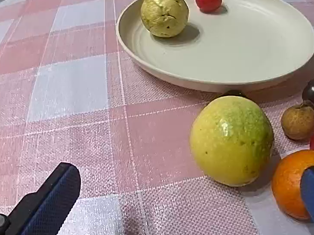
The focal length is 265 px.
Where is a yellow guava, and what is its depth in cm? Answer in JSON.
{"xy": [164, 14], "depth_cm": 23.7}
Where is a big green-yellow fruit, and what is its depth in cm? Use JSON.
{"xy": [230, 140], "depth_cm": 13.2}
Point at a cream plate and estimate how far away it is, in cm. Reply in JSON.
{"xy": [262, 59], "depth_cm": 24.3}
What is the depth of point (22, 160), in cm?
15.9
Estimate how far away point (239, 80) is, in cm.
22.1
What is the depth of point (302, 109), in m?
0.169
